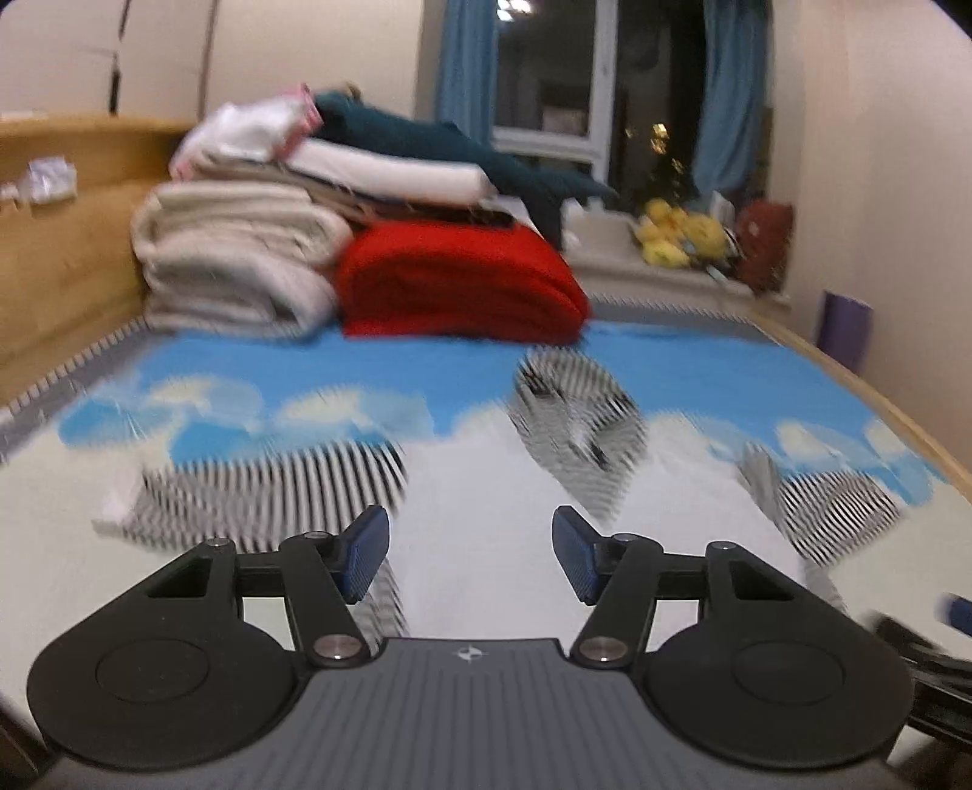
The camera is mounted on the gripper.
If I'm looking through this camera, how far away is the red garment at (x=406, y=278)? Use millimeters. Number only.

931

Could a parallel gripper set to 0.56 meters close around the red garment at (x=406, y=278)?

Yes

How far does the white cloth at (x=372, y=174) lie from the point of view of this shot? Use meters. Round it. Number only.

0.94

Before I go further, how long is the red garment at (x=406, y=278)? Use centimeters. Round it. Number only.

55

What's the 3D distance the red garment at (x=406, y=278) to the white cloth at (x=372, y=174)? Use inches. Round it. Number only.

11

